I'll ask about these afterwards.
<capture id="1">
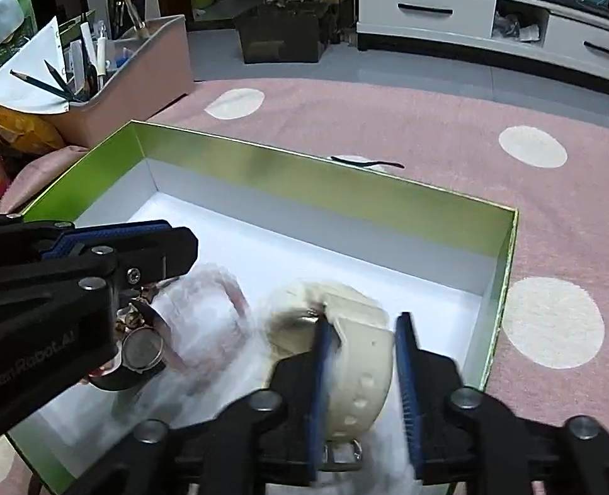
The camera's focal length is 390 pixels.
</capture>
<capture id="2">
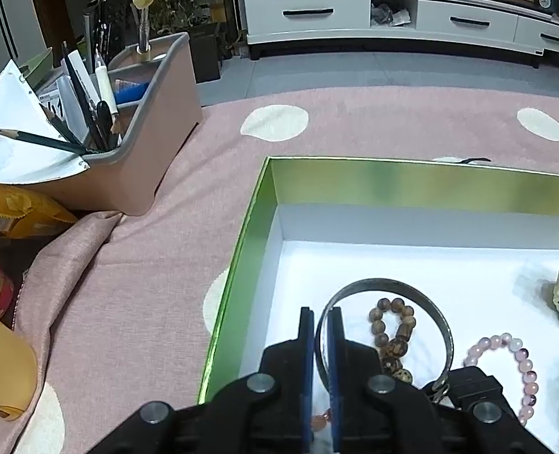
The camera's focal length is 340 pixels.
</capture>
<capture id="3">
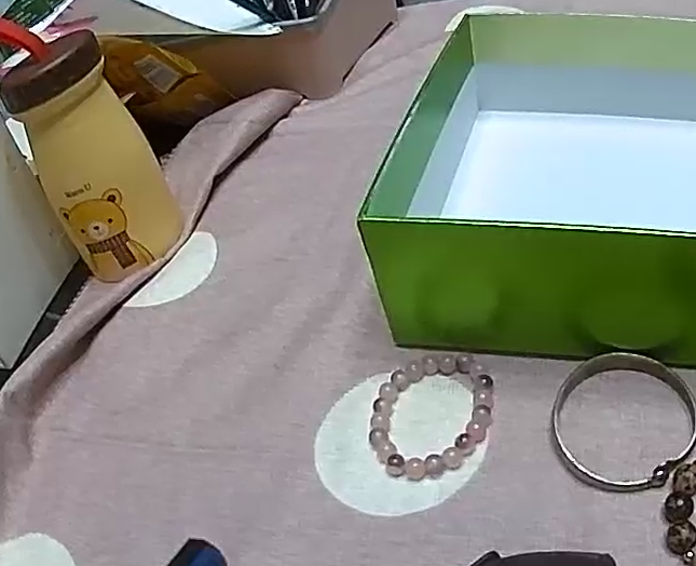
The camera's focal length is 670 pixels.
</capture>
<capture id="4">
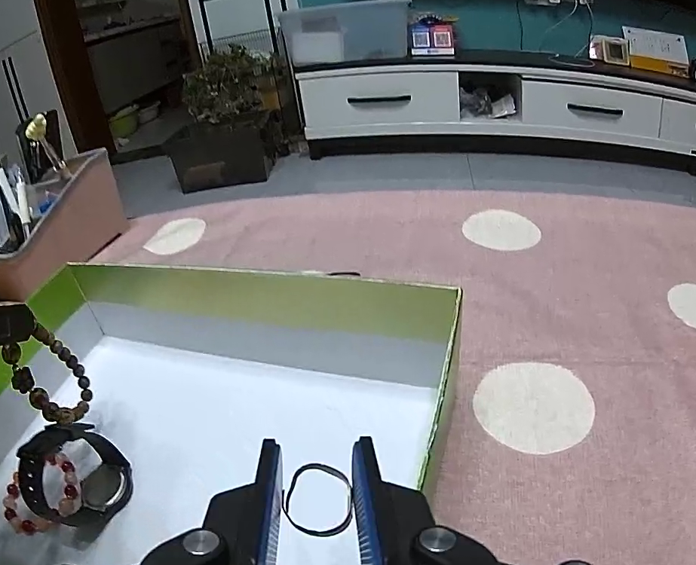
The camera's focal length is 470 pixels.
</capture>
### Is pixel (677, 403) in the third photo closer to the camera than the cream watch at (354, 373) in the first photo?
no

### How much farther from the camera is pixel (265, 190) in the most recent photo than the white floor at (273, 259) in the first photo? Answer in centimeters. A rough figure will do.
142 cm

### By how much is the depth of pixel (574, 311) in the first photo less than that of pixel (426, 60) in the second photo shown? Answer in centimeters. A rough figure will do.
127 cm

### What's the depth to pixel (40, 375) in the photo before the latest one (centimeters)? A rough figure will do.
33 cm

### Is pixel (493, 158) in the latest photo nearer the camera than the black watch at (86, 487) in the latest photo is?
no

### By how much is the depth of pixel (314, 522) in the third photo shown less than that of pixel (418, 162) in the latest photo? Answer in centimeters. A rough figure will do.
148 cm

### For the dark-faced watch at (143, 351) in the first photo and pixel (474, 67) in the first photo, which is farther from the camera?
pixel (474, 67) in the first photo

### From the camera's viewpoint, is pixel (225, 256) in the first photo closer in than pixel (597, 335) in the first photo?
no

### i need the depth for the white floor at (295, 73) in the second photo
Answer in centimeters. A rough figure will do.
145 cm

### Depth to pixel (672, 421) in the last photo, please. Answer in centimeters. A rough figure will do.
22 cm

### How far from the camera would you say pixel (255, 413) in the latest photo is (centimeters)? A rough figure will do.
26 cm

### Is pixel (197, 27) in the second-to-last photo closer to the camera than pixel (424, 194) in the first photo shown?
no

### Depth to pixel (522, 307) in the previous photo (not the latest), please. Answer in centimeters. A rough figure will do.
26 cm

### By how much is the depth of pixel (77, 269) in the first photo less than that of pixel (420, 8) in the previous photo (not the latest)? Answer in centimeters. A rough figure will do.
51 cm

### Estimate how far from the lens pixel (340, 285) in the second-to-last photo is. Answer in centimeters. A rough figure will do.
34 cm

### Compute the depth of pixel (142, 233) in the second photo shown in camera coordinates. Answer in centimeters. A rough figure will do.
26 cm

